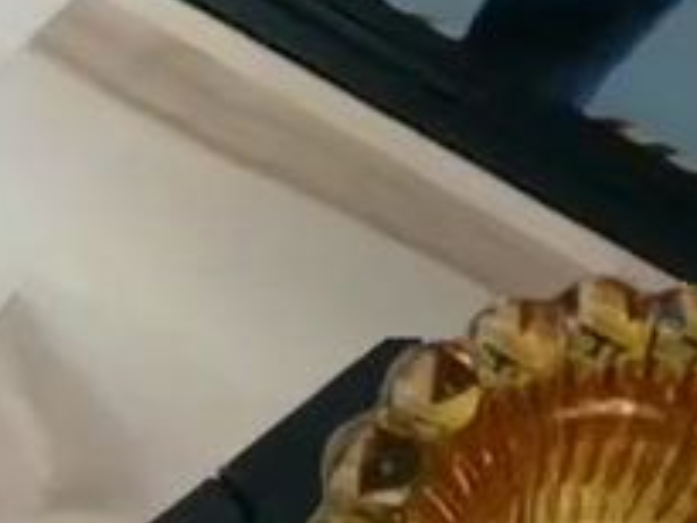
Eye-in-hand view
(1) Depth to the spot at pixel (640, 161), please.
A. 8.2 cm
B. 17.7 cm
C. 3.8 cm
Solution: B.
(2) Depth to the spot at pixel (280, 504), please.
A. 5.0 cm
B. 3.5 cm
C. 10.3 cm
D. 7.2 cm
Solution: D.
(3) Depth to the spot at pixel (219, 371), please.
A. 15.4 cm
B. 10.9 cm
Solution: A.
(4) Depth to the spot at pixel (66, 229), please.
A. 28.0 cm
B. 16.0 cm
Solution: B.
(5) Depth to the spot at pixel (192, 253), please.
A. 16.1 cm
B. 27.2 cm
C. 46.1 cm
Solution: A.
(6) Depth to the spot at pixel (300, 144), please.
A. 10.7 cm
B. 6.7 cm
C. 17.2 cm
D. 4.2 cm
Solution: C.
